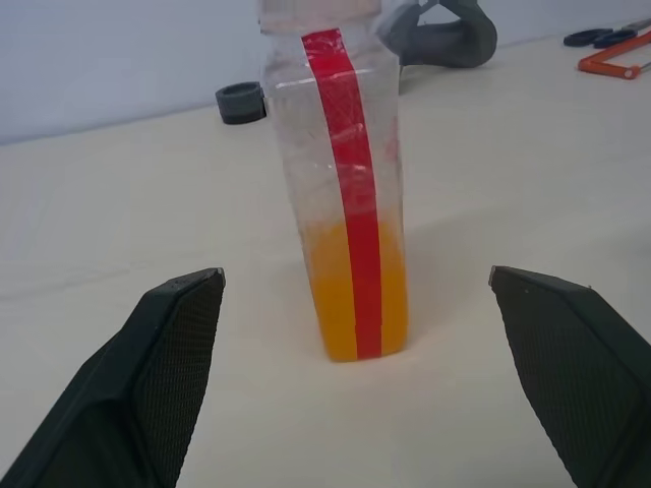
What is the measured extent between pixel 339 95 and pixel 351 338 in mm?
105

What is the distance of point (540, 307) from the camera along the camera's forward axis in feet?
0.268

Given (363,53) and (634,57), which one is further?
(634,57)

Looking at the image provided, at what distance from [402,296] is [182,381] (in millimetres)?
115

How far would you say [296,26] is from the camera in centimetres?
12.2

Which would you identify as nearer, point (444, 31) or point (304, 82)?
point (304, 82)

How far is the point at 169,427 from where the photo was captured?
69 mm

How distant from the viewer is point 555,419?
0.076 metres

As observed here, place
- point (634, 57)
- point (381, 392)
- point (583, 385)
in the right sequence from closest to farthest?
1. point (583, 385)
2. point (381, 392)
3. point (634, 57)

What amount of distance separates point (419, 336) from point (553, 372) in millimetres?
123

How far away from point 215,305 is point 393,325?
4.03 inches

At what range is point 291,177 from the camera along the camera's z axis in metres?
0.141

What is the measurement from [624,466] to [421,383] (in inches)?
4.71

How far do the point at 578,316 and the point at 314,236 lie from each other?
97mm

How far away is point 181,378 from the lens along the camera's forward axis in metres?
0.074

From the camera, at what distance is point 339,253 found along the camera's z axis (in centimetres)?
15.5

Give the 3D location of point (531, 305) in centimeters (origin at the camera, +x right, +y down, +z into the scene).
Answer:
(4.4, 1.3, 8.5)

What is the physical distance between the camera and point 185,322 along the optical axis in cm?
7.6

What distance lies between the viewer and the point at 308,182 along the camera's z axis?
0.141 metres

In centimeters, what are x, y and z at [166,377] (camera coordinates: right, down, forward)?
(-2.7, 2.3, 6.7)

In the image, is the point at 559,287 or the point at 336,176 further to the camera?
the point at 336,176

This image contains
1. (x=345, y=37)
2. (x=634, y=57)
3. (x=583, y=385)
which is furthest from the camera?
(x=634, y=57)

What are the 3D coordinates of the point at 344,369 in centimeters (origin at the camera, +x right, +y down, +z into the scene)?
(0.8, 5.9, 18.9)
